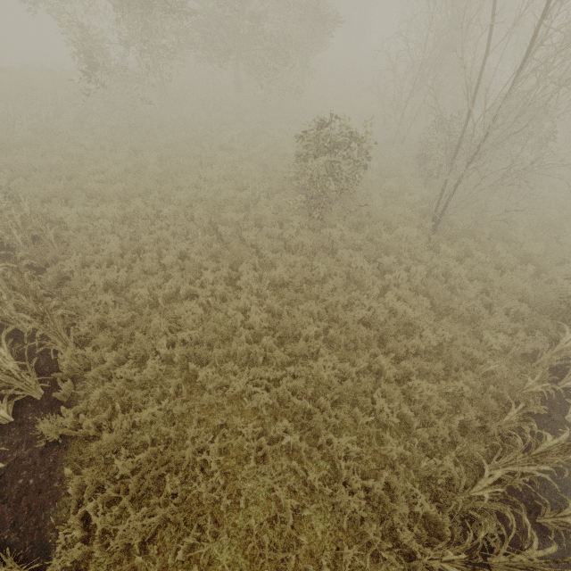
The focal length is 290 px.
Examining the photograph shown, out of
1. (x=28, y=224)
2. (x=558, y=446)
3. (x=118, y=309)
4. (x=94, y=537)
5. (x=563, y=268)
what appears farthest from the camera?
(x=563, y=268)

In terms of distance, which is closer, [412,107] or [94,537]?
[94,537]

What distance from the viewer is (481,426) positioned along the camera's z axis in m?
5.49

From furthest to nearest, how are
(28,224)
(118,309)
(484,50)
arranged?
(484,50), (28,224), (118,309)

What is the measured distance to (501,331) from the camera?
7.83 metres

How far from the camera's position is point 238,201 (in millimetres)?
10500

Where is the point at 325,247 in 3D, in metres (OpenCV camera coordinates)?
(1.33, -1.27, 9.58)

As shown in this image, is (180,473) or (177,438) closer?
(180,473)

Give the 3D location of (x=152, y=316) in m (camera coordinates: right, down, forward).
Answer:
(-3.15, 0.73, 6.74)

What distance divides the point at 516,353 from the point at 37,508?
10.2m

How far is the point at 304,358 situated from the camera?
667 centimetres

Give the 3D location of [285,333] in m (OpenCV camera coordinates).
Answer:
(0.01, 1.15, 6.89)

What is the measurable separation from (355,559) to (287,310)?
4.86 meters

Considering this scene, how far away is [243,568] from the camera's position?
4.20 metres

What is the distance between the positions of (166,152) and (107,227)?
5409mm

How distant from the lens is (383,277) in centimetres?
884

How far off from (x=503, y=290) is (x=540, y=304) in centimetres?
96

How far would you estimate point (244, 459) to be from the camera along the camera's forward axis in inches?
203

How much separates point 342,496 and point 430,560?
1547 mm

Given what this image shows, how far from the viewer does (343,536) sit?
456cm

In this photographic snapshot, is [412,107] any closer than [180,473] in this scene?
No

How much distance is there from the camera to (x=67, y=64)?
72.7 feet
